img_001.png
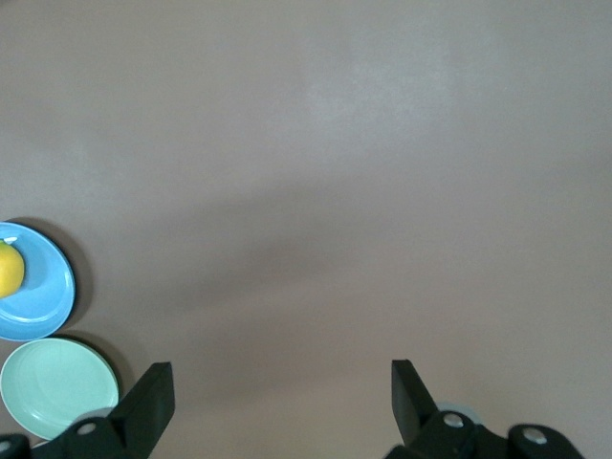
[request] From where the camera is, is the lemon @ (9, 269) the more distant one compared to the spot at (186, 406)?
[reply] No.
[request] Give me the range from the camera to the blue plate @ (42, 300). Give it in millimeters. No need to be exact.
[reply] 598
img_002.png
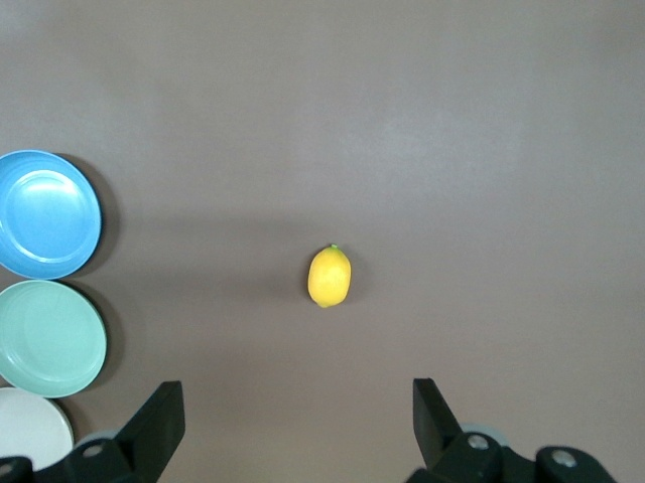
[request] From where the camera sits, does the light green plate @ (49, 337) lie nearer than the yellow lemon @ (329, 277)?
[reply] No.
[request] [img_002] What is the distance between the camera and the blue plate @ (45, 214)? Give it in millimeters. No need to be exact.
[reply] 601
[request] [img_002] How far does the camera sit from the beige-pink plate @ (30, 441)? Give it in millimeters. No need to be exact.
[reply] 667
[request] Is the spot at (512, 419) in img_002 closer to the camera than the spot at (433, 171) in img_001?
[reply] No.
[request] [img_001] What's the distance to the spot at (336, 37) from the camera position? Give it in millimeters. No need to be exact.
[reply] 505
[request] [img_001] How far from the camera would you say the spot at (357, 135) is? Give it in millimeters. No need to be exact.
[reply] 532
